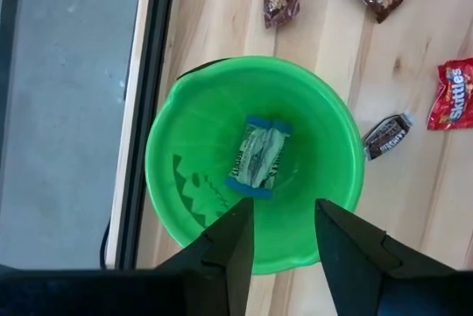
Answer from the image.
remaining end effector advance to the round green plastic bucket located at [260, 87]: 166 millimetres
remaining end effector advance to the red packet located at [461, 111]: 218 millimetres
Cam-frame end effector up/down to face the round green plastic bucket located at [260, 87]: up
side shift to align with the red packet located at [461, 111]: right by 214 millimetres
